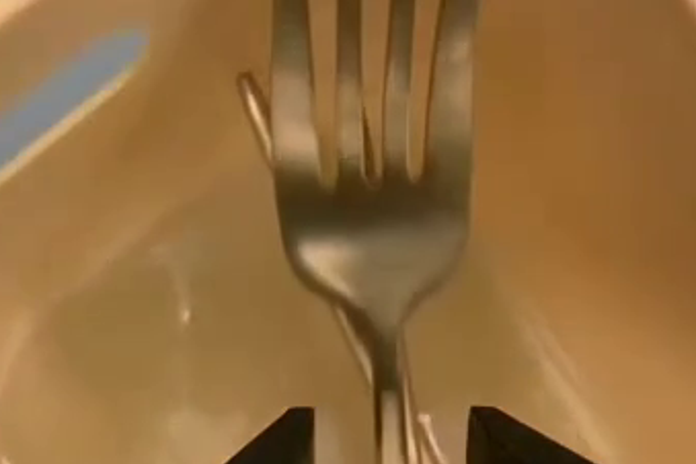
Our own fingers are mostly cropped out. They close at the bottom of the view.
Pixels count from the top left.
### Give me the range from the camera to the gold fork at column 378, row 189. Reply in plain English.
The camera's distance to the gold fork at column 378, row 189 comes out to 122 mm.

### how far sideways is the gold fork at column 378, row 189 from the tool tip
Reply in plain English.
The side-to-side move that centers the gripper on the gold fork at column 378, row 189 is 4 mm to the left.

